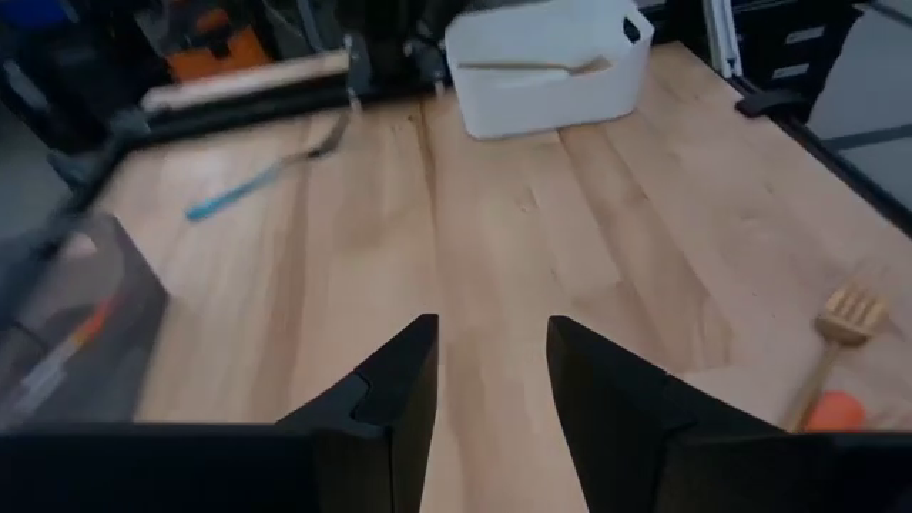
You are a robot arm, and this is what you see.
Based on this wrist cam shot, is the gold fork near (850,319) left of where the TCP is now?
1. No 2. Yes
1.
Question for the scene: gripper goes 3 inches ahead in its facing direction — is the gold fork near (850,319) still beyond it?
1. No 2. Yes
2.
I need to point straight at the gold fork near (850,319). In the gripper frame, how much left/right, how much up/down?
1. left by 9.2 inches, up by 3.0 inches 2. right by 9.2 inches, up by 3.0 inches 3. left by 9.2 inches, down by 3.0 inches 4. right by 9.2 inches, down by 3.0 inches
4.
